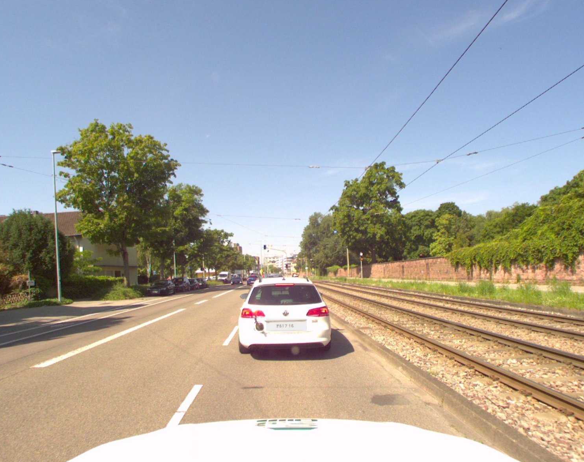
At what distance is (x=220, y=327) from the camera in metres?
10.6

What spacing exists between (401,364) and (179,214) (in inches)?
1575

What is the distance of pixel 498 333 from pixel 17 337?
13.3 m

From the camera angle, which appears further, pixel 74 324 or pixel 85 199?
pixel 85 199

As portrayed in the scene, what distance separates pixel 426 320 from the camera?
11.0m

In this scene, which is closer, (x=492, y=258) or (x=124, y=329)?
(x=124, y=329)

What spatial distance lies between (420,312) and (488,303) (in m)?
3.67

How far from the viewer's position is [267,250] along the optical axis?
6520 cm

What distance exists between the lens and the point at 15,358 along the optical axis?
23.3 ft

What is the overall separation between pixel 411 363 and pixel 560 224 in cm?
1871

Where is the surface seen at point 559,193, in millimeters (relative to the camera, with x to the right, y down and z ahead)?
(13806, -1803, 20594)

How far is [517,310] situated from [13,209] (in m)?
31.8

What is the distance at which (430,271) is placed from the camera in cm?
3543

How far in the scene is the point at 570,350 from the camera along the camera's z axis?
6.56m

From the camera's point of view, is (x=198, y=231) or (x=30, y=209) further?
(x=198, y=231)

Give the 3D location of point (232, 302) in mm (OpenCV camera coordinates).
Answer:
(-3236, 3806, 20061)

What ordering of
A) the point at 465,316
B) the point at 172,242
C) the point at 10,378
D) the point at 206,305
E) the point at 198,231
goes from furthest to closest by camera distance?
the point at 172,242, the point at 198,231, the point at 206,305, the point at 465,316, the point at 10,378

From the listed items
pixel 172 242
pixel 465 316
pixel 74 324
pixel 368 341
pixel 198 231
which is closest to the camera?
pixel 368 341

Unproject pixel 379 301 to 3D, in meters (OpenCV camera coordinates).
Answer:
(4.11, 3.33, 17.91)

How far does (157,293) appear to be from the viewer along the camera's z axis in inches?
1314

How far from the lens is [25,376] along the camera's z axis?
5.59 metres

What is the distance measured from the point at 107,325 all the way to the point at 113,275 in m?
38.5

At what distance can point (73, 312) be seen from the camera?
20.0 meters
